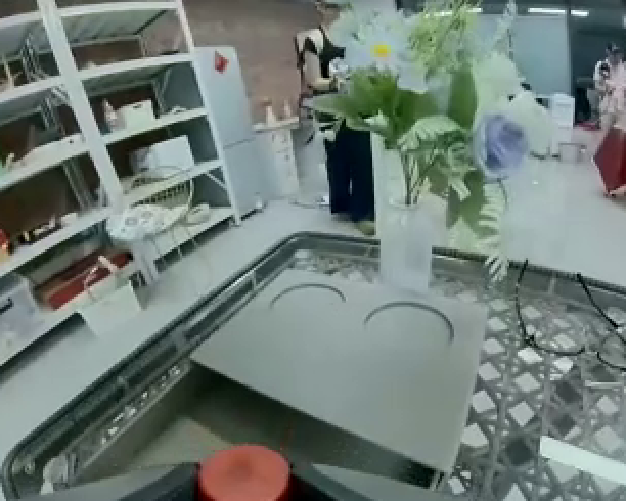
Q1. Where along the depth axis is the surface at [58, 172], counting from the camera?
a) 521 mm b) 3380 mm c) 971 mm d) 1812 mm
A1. d

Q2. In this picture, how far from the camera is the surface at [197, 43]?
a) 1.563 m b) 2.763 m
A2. b

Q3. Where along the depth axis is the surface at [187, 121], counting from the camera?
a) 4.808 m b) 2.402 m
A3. b

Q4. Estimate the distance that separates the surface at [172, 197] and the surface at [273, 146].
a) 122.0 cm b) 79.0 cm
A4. a

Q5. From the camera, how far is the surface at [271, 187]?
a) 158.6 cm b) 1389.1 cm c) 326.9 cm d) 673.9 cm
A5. c

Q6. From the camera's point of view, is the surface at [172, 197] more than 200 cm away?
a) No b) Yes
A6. b

